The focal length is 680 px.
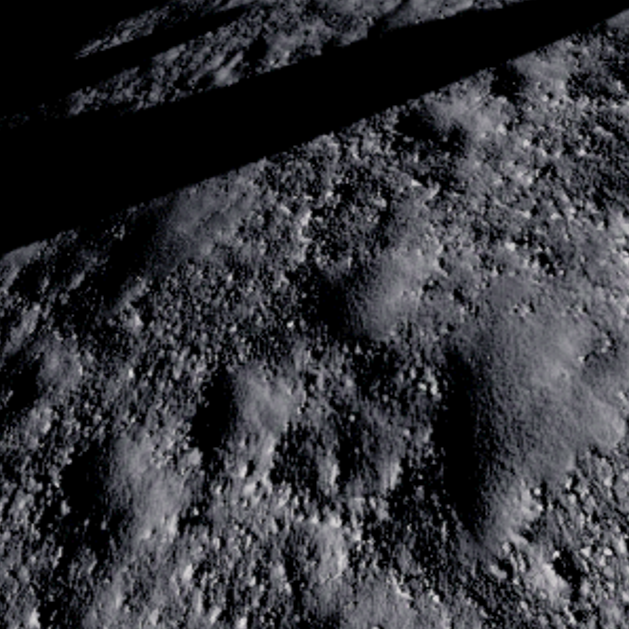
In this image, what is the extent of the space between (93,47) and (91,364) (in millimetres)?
7590

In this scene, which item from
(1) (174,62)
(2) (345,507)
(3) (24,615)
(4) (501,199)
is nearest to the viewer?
(2) (345,507)

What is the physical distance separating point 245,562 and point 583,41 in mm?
5496

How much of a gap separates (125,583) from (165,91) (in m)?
6.65

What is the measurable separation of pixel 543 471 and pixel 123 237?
5046 millimetres

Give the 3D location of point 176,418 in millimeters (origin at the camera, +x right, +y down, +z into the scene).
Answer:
(-951, 725, 5425)

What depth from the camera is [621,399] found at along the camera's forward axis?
12.5 ft

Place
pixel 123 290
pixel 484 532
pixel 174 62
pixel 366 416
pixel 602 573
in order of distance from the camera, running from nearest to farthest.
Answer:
pixel 602 573
pixel 484 532
pixel 366 416
pixel 123 290
pixel 174 62

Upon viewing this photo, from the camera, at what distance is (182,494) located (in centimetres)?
497

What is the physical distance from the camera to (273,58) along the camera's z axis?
8.84 meters

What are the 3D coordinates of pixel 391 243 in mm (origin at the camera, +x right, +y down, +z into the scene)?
(670, -608, 5578)

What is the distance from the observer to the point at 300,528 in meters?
4.38

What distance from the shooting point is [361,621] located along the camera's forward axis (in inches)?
152

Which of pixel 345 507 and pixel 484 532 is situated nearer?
pixel 484 532

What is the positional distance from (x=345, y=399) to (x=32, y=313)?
3.69 m

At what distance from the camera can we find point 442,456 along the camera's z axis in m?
4.19

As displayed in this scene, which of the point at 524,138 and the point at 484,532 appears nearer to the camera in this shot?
the point at 484,532

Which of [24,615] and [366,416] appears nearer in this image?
[366,416]

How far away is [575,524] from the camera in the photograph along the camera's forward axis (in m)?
3.57

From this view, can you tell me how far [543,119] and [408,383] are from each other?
2838 millimetres

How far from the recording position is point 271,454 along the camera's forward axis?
4.82 meters

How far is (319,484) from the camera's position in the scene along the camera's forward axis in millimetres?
4497

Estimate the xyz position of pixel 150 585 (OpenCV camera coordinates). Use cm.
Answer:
(-93, 161, 466)
